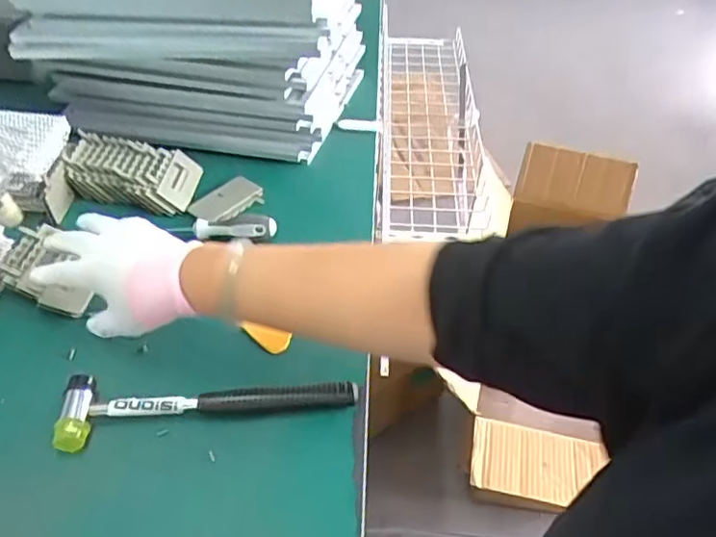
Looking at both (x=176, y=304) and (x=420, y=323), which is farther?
(x=176, y=304)

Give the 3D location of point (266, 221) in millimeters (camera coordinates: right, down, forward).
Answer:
(-101, -51, 666)

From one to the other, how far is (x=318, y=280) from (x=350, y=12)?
19.85 inches

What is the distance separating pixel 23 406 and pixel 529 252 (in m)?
0.441

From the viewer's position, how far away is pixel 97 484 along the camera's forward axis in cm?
47.4

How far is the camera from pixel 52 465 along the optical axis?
487 mm

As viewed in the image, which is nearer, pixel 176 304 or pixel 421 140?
pixel 176 304

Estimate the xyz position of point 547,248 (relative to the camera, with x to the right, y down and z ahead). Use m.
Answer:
(0.113, -0.012, 0.363)

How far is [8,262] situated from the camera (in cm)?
60.2

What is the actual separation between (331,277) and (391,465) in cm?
87.0

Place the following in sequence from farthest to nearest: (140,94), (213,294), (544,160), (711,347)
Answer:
(544,160) → (140,94) → (213,294) → (711,347)

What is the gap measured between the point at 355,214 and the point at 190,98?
0.439 meters

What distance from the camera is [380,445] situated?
4.080ft

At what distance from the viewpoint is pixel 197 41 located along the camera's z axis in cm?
65.4

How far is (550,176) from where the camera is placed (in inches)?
54.19

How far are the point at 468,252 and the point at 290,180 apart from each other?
61.7 cm

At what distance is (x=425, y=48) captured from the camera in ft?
4.918

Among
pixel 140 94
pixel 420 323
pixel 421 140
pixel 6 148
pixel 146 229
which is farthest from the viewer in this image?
pixel 421 140

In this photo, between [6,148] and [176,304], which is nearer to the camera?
[176,304]

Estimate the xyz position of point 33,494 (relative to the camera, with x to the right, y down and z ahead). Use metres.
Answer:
(-0.254, 0.176, 0.475)

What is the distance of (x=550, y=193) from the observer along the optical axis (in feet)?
4.655

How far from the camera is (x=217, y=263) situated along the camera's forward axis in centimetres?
51.0

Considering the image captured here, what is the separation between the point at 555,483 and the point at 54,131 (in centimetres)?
78.6
